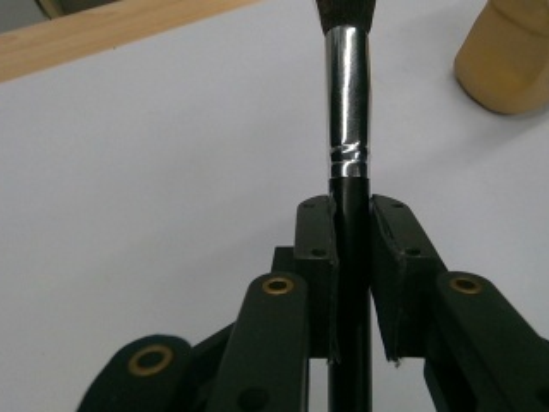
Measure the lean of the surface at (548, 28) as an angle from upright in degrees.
2

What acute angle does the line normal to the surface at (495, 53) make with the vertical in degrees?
81

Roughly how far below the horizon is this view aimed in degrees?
59

